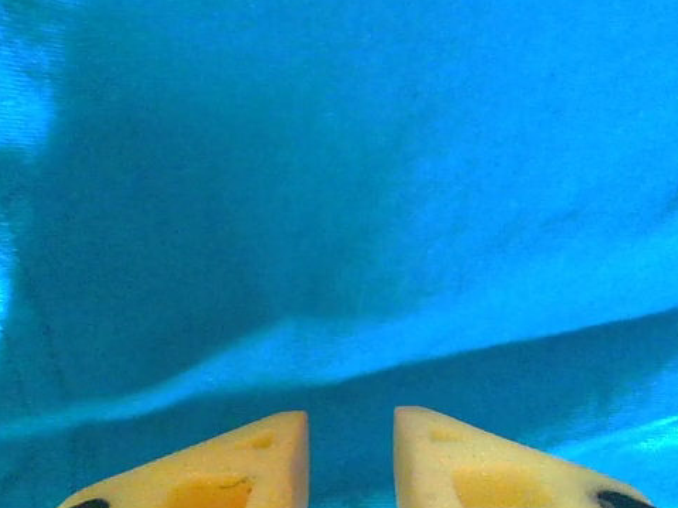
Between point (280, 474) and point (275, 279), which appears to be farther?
point (275, 279)

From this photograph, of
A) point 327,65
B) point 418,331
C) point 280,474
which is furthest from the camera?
point 418,331

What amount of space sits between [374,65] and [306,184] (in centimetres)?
2.6

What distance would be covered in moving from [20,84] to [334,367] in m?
0.080

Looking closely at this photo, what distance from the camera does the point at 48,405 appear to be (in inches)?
4.22

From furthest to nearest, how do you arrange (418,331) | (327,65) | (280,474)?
(418,331), (327,65), (280,474)

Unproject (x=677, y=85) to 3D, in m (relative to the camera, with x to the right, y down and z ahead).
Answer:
(0.073, -0.036, 0.116)

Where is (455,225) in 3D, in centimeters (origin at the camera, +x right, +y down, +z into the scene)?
(2.4, -0.6, 11.5)

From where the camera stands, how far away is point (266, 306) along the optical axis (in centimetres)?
11.3

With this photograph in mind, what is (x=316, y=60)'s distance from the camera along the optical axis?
9.8cm

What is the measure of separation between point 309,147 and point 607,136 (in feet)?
0.210

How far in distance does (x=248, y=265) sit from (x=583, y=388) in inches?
3.13

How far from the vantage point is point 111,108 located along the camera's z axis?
0.300ft

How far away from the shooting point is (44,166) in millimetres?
91

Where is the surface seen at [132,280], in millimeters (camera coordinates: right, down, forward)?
(-39, 5, 104)

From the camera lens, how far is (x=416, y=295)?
120 millimetres

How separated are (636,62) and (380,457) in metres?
0.097

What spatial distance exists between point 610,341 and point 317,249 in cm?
7.6

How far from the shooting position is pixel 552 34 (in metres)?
0.106

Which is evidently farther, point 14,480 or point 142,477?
point 14,480

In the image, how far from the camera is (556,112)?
0.111 m

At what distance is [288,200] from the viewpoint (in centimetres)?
10.6

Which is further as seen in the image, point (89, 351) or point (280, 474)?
point (89, 351)
